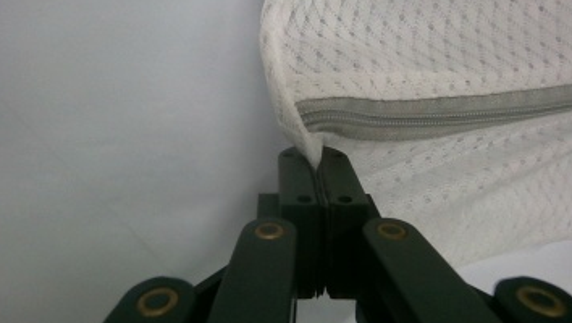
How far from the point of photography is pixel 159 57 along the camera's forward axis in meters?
0.114

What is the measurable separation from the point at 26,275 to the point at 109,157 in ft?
0.126

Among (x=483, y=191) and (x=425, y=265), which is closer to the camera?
(x=425, y=265)

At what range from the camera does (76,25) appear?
0.105 meters

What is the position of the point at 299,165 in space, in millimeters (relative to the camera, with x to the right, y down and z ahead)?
(4, 1, 101)

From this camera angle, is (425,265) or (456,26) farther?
(456,26)

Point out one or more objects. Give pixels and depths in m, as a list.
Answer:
- grey zipper [451,112]: 0.151 m

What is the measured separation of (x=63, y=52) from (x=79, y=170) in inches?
1.42

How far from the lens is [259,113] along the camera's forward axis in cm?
12.1

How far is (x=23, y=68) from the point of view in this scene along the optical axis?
0.098m

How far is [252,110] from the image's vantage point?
4.83 inches

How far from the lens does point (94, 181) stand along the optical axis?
103 millimetres

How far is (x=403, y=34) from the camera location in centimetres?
14.0

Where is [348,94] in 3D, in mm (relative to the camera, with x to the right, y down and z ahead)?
(22, -24, 124)

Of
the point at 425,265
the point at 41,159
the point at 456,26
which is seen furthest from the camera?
the point at 456,26

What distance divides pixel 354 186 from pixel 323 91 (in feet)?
0.144

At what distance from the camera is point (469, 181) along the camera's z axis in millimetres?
160

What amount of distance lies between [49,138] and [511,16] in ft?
0.656
